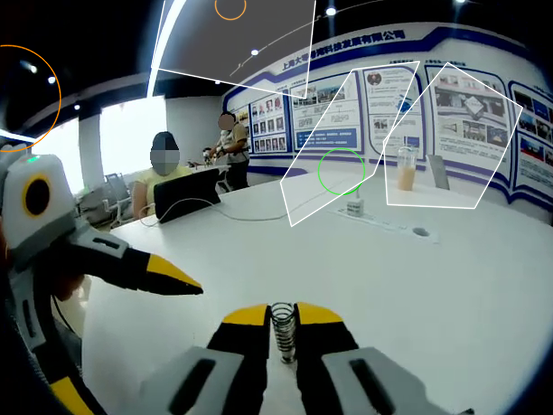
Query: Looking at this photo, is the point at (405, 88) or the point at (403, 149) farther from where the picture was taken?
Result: The point at (405, 88).
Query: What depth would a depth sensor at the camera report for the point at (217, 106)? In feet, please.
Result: 14.1 ft.
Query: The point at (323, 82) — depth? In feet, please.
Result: 6.9 ft.
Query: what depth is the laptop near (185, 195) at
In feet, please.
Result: 1.8 ft.
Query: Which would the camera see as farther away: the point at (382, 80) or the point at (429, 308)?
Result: The point at (382, 80).
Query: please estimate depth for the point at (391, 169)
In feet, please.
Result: 6.0 ft.
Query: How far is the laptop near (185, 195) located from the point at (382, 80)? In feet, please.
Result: 7.3 ft.
